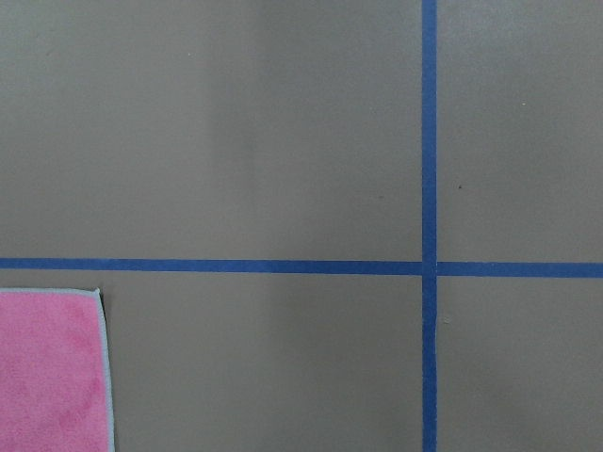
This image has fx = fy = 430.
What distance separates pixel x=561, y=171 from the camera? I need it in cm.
29.1 centimeters

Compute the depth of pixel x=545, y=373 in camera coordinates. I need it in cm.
29.6 centimeters

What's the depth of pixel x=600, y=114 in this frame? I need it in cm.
28.4 centimeters

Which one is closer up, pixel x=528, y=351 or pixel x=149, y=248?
Pixel x=528, y=351

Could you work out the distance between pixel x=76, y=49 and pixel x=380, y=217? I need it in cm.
30.0 centimeters

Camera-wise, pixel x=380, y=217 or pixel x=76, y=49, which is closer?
Pixel x=380, y=217

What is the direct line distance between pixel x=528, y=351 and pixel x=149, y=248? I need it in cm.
30.0 centimeters

